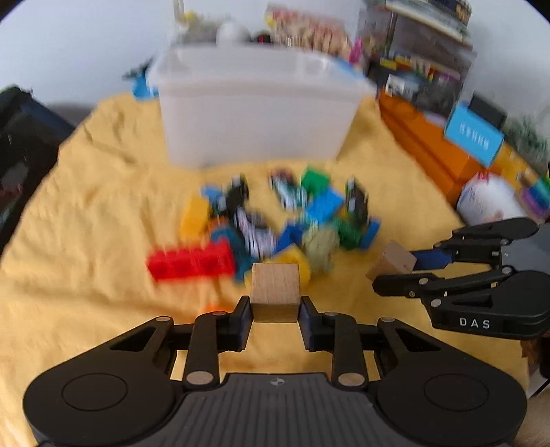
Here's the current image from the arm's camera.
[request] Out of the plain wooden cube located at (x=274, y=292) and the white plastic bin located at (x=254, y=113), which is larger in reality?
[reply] The white plastic bin
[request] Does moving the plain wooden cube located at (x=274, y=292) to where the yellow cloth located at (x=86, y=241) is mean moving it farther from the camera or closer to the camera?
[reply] Farther
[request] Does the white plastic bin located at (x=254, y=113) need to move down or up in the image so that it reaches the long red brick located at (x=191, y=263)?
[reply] Down
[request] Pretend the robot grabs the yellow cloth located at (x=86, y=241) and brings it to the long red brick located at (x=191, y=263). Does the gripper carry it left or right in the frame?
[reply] Right
